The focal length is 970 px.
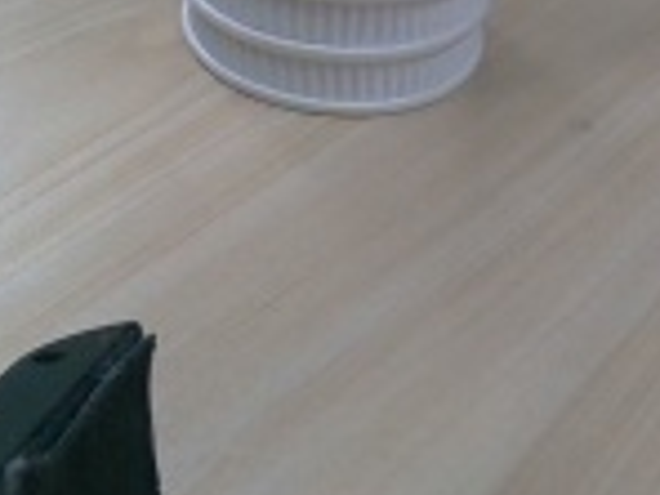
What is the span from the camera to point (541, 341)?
18.7 cm

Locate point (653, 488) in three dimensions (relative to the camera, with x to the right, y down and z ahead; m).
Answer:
(0.057, 0.042, 0.163)

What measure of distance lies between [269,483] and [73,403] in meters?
0.084

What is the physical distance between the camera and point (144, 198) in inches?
8.34

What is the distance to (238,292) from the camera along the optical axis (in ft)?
0.633

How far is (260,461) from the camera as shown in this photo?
6.47 inches

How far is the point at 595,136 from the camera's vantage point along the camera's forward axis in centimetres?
23.7

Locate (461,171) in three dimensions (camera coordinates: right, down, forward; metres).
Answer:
(0.031, -0.017, 0.223)

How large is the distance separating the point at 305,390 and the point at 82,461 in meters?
0.096

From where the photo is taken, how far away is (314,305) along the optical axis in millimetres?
191

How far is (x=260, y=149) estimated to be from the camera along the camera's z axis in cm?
22.6

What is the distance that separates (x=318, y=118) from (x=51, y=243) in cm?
7.0

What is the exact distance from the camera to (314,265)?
199 mm

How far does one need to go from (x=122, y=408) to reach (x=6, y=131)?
5.93 inches

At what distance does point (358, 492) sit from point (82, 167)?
10.0 cm

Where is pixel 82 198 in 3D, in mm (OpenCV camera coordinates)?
(-51, -10, 211)

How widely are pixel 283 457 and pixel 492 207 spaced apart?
8.1 cm

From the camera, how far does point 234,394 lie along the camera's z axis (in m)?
0.175
